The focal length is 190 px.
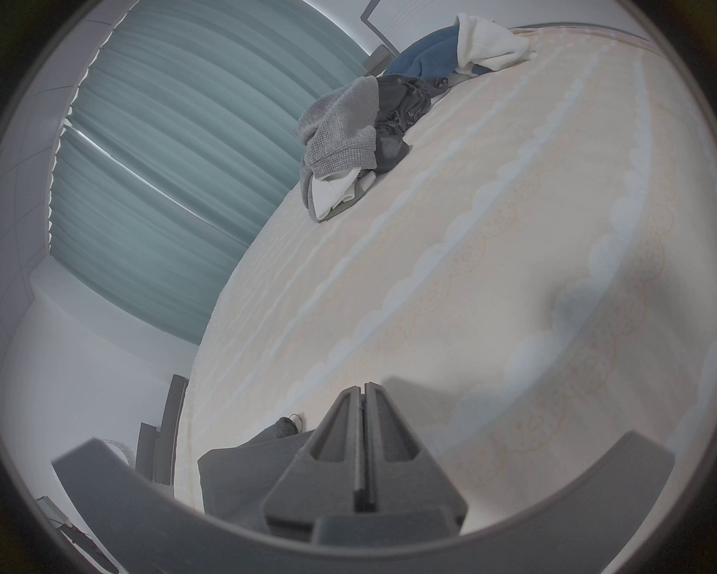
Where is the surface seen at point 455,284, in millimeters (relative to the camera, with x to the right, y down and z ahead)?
(51, -1, 96)

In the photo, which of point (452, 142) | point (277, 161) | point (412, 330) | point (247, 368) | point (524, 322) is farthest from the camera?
point (277, 161)

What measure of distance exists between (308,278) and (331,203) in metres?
0.10

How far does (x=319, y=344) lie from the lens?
15.3 cm

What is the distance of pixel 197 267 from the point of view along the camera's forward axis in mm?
1456

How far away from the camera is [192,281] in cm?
152.0

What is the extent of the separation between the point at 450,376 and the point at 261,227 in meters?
1.67

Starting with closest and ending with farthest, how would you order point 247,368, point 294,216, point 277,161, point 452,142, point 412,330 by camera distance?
1. point 412,330
2. point 452,142
3. point 247,368
4. point 294,216
5. point 277,161

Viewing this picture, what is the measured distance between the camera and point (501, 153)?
10.7cm

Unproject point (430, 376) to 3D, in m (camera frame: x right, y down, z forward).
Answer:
(0.034, 0.042, 0.083)

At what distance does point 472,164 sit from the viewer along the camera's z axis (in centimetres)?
12.4

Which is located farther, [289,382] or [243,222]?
[243,222]

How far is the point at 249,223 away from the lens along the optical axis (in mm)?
1386

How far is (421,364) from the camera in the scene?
8.9 cm

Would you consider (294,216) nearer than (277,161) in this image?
Yes

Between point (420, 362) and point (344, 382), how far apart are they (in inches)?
2.09

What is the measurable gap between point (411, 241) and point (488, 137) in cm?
12.4

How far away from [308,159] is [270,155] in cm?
132.4

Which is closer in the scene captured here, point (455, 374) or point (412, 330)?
point (455, 374)

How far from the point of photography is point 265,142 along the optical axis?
1.07 metres

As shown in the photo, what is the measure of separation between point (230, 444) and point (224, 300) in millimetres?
884

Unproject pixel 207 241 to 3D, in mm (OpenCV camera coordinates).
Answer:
(-1273, -381, 1361)

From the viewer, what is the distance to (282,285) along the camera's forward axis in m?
0.28
